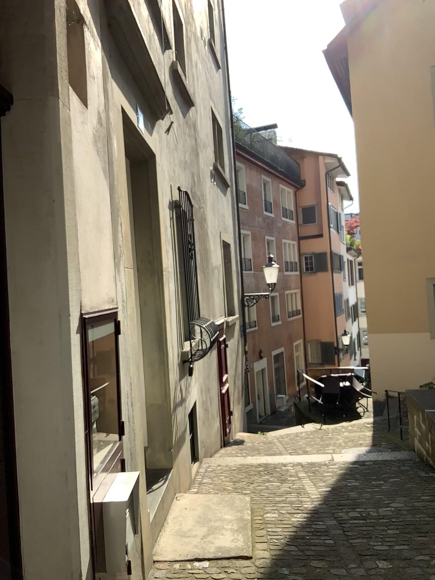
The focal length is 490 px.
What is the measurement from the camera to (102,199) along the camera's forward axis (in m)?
2.34

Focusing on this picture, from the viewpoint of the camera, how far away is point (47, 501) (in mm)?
1767

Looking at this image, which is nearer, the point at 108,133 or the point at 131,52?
the point at 108,133

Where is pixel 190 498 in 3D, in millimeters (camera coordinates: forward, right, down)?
(4082, -236, 1767)

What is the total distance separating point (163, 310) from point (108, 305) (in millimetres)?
1957

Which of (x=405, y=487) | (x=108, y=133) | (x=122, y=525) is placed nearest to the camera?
(x=122, y=525)

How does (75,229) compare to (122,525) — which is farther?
(122,525)

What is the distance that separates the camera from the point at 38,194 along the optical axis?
177 cm

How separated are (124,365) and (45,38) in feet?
5.43

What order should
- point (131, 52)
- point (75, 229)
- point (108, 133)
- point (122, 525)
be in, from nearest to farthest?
1. point (75, 229)
2. point (122, 525)
3. point (108, 133)
4. point (131, 52)

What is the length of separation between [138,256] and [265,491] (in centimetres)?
240

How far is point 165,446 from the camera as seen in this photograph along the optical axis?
425cm

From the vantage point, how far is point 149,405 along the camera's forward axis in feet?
13.7

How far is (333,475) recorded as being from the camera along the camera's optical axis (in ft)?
15.8

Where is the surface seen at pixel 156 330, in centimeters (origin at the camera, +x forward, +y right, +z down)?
(430, -55, 38)

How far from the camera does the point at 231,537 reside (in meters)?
3.35

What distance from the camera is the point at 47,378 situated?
177cm

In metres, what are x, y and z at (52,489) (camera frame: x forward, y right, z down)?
(1.77, -0.61, 0.73)

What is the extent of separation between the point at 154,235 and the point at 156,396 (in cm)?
144

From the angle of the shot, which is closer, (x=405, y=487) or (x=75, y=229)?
(x=75, y=229)

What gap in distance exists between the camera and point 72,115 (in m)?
2.05

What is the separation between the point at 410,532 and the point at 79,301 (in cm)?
296

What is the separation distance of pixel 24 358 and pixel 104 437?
0.94 metres
